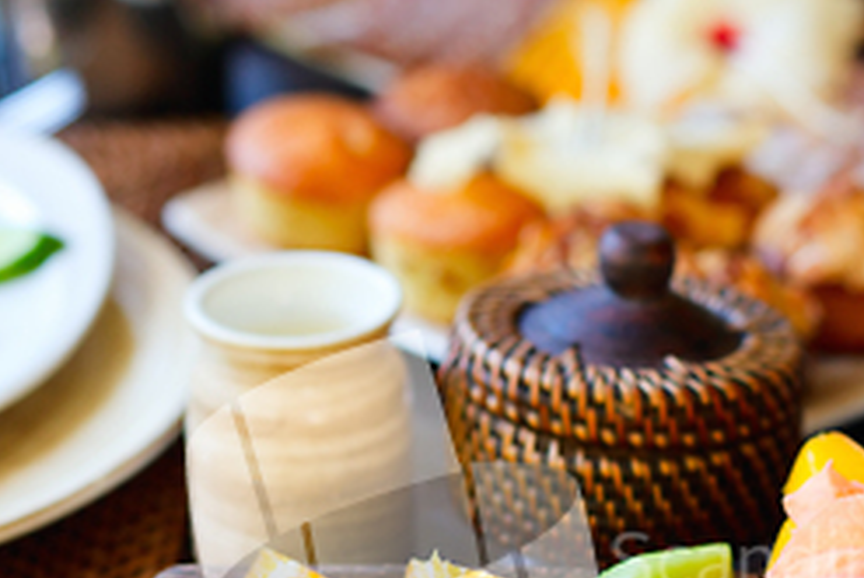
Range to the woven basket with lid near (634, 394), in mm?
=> 812 millimeters.
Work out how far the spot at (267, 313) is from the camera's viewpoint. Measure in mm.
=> 868 millimeters.
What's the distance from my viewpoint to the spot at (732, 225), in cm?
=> 112.3 centimeters.
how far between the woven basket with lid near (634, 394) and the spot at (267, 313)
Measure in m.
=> 0.153 meters.
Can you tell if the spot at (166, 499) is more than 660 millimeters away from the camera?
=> Yes.
